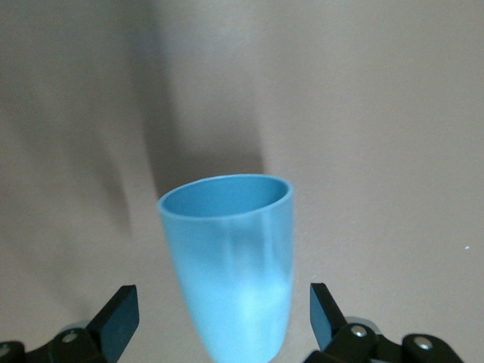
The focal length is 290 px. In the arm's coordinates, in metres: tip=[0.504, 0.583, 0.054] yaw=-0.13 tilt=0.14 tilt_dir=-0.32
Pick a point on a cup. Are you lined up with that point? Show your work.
Cup: pixel (231, 257)
Going straight down, the gripper lands at: (224, 289)
Gap right in the picture: about 0.002 m
Gap up in the picture: about 0.026 m
Picture right, in the arm's axes = (cos(yaw), sin(yaw)) = (cos(-0.13), sin(-0.13)) = (0.992, -0.130)
Picture up, in the arm's axes = (-sin(yaw), cos(yaw)) = (0.130, 0.992)
Move = gap right * picture right + gap up * picture up = 0.002 * (0.992, -0.130) + 0.026 * (0.130, 0.992) = (0.005, 0.026) m
New position = tip + move = (0.504, 0.583) + (0.005, 0.026) = (0.509, 0.609) m
Length of the move = sqrt(0.005^2 + 0.026^2) = 0.026 m
Lined up (within 0.02 m)? 0.026 >= 0.02, so no
